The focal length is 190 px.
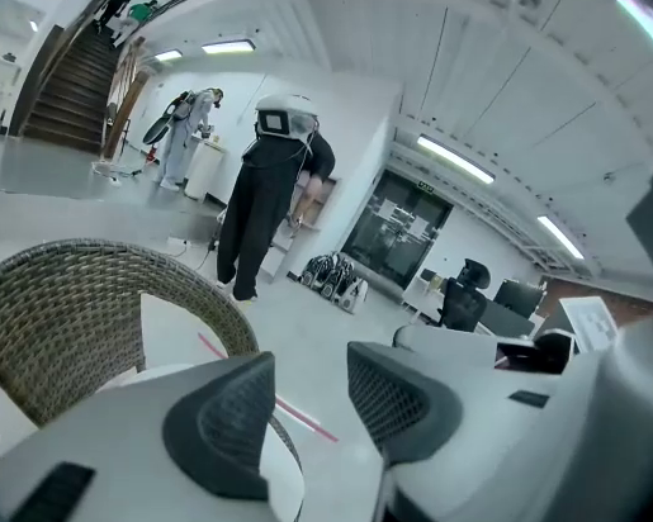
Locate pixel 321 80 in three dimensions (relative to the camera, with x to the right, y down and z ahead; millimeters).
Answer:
(-15, -2116, 1719)

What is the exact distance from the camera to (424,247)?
391.8 centimetres

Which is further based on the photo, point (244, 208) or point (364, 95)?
point (364, 95)

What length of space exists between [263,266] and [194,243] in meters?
0.655

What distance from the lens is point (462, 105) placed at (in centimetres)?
147.3

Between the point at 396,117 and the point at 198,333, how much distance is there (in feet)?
10.298

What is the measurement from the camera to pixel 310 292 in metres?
2.027

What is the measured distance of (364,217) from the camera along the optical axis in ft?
13.511

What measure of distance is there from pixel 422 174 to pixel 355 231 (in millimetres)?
1817

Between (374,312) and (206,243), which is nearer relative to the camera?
(206,243)

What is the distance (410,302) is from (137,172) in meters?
4.942

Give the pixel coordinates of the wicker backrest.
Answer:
(45, 299)

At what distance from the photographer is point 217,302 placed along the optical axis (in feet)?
1.092

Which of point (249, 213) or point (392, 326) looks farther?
point (392, 326)

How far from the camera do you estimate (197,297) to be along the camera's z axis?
0.306 meters

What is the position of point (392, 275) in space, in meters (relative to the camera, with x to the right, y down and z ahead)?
(1.453, 0.325, 4.135)

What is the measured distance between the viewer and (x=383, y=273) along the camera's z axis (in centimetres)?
416.6

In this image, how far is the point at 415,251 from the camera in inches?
156.37
